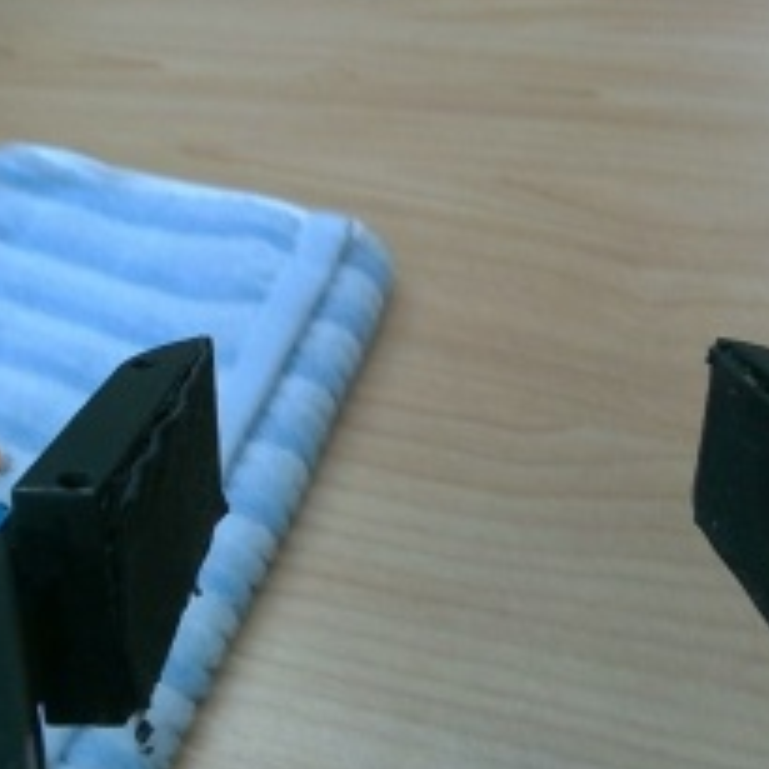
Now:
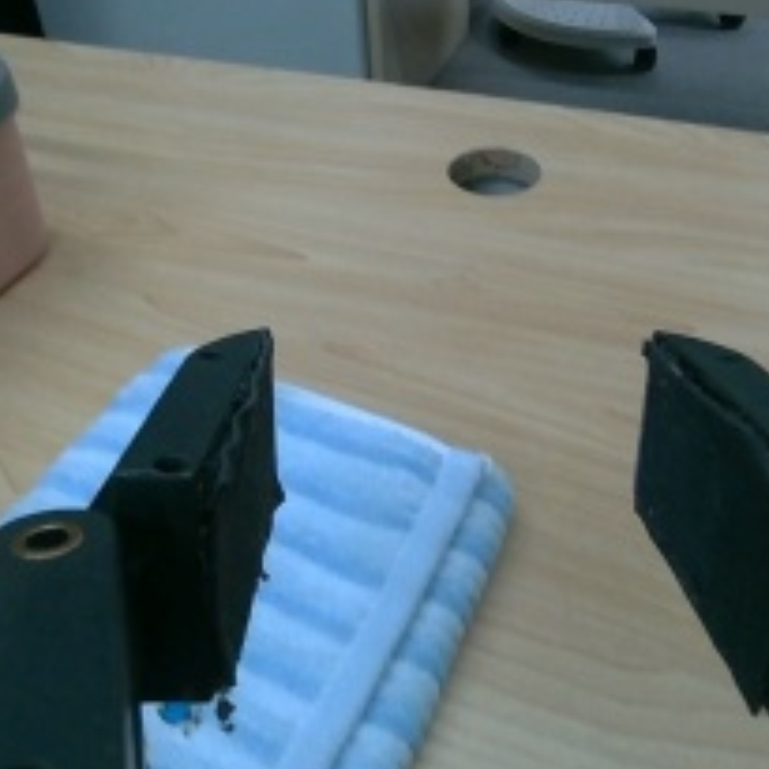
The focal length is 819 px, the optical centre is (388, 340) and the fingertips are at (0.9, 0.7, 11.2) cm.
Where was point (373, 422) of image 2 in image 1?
[223, 196]
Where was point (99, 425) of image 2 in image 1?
out of view
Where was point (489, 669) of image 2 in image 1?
[368, 448]
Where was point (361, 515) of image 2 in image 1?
[208, 295]
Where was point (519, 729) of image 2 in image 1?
[404, 505]
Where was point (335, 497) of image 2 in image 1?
[179, 281]
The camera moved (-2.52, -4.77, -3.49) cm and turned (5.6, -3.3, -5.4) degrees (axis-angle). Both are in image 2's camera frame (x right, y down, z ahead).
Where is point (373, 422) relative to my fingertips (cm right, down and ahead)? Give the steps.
Same point in image 1: (223, 196)
Lens distortion: small
Without the rotation = (223, 196) rotated by (-5.6, 3.3, 5.4) degrees = (284, 266)
Parallax in y = 266 - 422 = -156 px
Pixels from centre = 266 - 340 = -74 px
Depth = (focal length * move down - pixels from centre * move ahead) / parallax = (819 * (-4.77) - (-74) * (-3.49)) / (-156) = (-3906.63 - 258.26) / (-156) = -4164.89 / (-156) = 26.7 cm
Right of the camera = (x - centre x) * depth / focal length = (373 - 388) * 26.7 / 819 = -0.5 cm
Down from the camera = (y - centre y) * depth / focal length = (422 - 340) * 26.7 / 819 = 2.7 cm
From the fingertips = (right, down, depth) - fingertips = (-0.5, 2.7, 26.7) - (0.9, 0.7, 11.2) = (-1.4, 2.0, 15.5) cm
Would the fingertips close on that exact spot? no
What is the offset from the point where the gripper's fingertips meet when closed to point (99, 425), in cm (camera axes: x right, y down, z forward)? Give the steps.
Same point in image 1: out of view, so can't triangulate
Depth ~ 28.1 cm
Right of the camera = (x - centre x) * depth / focal length = (99 - 388) * 28.1 / 819 = -9.9 cm
Down from the camera = (y - centre y) * depth / focal length = (425 - 340) * 28.1 / 819 = 2.9 cm
From the fingertips = (right, down, depth) - fingertips = (-9.9, 2.9, 28.1) - (0.9, 0.7, 11.2) = (-10.8, 2.2, 16.9) cm
Would the fingertips close on that exact spot? no
